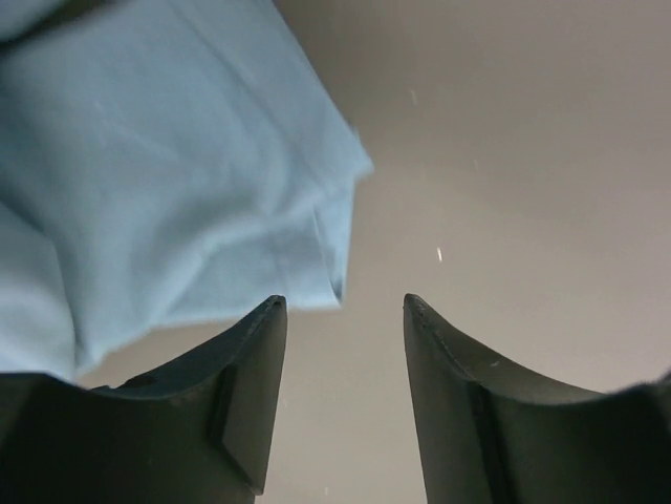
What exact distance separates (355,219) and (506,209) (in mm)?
76

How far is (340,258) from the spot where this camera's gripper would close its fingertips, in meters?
0.058

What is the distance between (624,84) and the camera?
0.596 ft

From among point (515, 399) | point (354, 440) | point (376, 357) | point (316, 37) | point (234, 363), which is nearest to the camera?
point (515, 399)

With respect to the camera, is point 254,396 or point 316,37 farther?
point 316,37

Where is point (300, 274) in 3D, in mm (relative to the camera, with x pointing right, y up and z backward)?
(-20, -11, -207)

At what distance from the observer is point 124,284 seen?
7.86 inches

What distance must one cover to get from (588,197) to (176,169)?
20.0 cm

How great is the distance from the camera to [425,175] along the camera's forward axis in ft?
0.629

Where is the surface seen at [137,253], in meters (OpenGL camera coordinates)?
(-0.096, 0.000, -0.193)

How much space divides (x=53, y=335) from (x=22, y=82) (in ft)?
0.356

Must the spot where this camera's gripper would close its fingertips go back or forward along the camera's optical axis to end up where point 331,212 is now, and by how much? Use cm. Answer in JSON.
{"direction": "forward", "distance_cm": 4.4}

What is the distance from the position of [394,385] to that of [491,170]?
0.455 feet

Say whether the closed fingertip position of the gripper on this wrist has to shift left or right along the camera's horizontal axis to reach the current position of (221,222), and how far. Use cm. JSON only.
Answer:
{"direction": "left", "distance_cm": 5.7}

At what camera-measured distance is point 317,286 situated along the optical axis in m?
0.211

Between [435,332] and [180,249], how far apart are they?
0.137m

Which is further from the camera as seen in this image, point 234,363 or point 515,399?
point 234,363

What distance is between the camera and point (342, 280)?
0.694 feet

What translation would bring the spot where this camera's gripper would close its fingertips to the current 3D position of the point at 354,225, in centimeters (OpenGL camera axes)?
(0.6, 3.2, -5.0)

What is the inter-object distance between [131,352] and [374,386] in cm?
14.0

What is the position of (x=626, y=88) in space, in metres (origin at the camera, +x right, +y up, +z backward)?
(0.129, 0.074, -0.183)

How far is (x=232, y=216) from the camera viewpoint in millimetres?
190

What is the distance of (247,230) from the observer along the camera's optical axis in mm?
194

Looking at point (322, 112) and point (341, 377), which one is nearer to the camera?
point (322, 112)

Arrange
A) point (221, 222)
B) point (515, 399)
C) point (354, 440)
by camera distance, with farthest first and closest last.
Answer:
point (354, 440) → point (221, 222) → point (515, 399)

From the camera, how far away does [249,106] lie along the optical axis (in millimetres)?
170

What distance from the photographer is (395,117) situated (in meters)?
0.178
